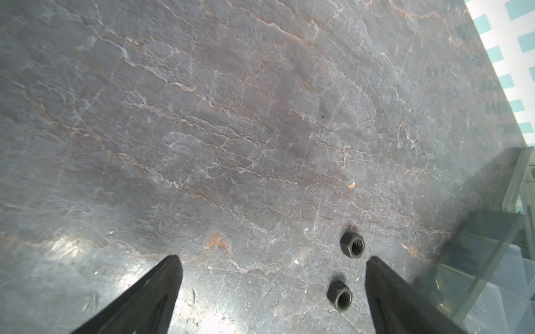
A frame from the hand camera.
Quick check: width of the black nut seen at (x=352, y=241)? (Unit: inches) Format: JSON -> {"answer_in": 1.0}
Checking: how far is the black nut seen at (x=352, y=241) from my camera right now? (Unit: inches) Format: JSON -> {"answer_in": 7.1}
